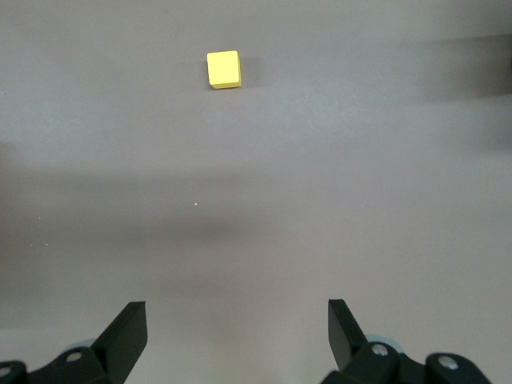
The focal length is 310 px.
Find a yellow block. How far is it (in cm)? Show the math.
Location: (225, 74)
Opposite edges: (222, 52), (225, 87)
Span in pixels = √((225 − 222)² + (87 − 52)²) = 35 px
True span ≈ 5.4 cm
Depth = focal length × true span / span in pixels = 310 × 5.4 / 35 = 47.8 cm
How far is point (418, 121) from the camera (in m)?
0.549
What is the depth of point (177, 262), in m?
0.613
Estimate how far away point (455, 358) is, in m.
0.095
